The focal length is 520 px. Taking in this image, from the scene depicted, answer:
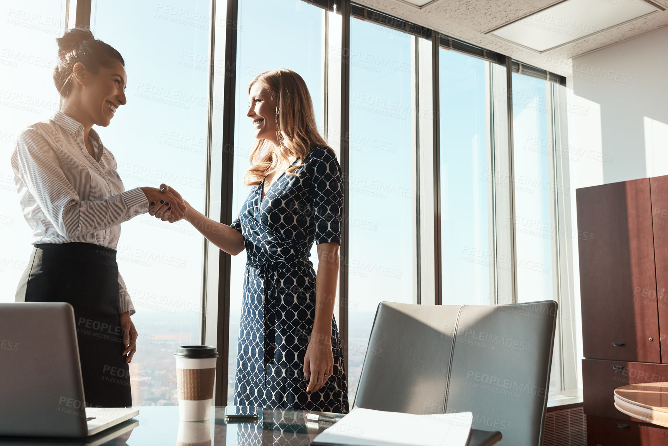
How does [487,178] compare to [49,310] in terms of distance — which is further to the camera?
[487,178]

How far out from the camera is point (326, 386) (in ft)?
5.08

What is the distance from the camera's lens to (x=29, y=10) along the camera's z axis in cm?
220

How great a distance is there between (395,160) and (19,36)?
2.17 m

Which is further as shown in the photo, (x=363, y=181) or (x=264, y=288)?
(x=363, y=181)

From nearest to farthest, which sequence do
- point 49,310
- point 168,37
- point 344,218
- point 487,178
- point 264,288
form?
point 49,310, point 264,288, point 168,37, point 344,218, point 487,178

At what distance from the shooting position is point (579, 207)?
3602 millimetres

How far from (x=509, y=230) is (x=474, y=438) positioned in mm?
3452

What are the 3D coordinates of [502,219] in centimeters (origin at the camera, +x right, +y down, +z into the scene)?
(131, -3, 404)

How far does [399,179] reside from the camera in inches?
136

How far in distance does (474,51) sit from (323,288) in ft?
9.98

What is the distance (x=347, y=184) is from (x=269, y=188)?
1463 millimetres

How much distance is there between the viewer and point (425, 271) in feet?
11.6

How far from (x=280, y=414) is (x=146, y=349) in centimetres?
153

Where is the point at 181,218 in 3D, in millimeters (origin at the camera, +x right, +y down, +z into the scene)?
(-581, -15, 1975)

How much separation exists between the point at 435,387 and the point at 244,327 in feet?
2.33

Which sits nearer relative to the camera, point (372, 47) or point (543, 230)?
point (372, 47)

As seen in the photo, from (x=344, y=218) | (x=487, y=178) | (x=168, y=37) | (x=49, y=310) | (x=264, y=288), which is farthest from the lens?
(x=487, y=178)

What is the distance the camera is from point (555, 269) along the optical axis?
169 inches

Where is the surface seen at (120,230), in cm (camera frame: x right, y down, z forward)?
(-71, 2, 174)

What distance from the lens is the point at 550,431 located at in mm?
3391

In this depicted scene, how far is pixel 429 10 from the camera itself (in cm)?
332

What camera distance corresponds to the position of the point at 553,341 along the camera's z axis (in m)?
1.10
